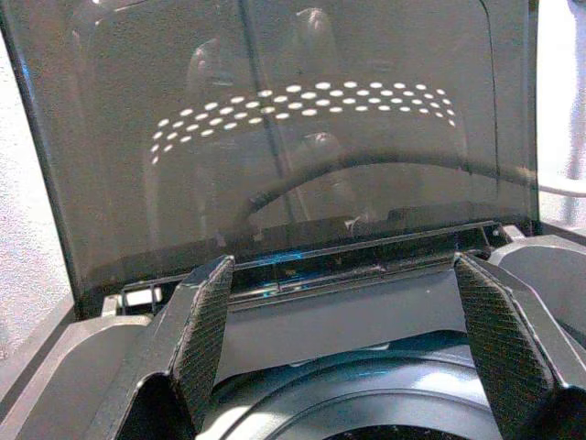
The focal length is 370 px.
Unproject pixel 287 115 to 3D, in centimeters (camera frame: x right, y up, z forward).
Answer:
(-0.7, 8.7, 31.3)

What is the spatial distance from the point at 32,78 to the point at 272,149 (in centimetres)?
18.4

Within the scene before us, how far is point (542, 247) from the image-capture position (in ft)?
1.031

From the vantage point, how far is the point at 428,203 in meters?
0.361

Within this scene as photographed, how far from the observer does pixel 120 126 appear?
28.9 centimetres

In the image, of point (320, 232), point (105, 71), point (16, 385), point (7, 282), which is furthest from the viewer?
point (7, 282)

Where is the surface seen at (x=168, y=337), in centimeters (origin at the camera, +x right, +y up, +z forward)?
(-2.6, -2.4, 7.5)

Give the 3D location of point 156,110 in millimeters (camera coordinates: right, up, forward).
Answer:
(-110, 86, 291)

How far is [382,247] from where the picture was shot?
1.131ft

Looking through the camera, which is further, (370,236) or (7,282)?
(7,282)

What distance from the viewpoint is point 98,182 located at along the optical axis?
0.968 feet

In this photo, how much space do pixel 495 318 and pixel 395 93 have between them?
27.6cm

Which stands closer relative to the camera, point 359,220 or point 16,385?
point 16,385

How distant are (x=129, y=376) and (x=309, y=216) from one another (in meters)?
0.281

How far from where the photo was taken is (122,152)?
0.294 metres

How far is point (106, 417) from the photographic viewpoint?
6.3 centimetres

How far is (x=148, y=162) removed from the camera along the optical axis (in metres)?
0.300

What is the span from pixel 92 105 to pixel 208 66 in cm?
9.3

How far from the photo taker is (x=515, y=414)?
7.7 centimetres

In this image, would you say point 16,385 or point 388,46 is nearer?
point 16,385

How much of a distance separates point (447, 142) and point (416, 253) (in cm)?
10.8

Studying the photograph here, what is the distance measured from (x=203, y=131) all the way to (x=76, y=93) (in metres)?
0.096

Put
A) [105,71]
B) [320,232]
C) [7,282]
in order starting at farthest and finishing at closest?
1. [7,282]
2. [320,232]
3. [105,71]
